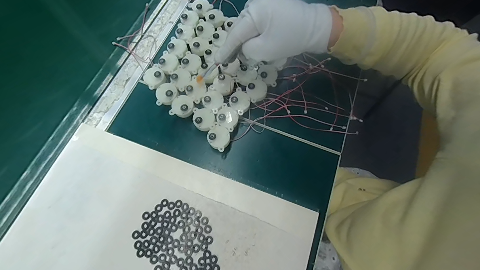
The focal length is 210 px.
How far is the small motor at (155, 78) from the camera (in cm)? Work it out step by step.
Edges: (141, 82), (160, 68)
Real span ≈ 3.8 cm
Apparent span = √((160 − 141)² + (82 − 68)²) = 24 px
Depth = focal length × real span / apparent span = 210 × 3.8 / 24 = 33.2 cm
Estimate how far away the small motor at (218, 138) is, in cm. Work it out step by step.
Edges: (209, 130), (228, 144)
Real span ≈ 3.5 cm
Apparent span = √((228 − 209)² + (144 − 130)²) = 24 px
Depth = focal length × real span / apparent span = 210 × 3.5 / 24 = 30.6 cm
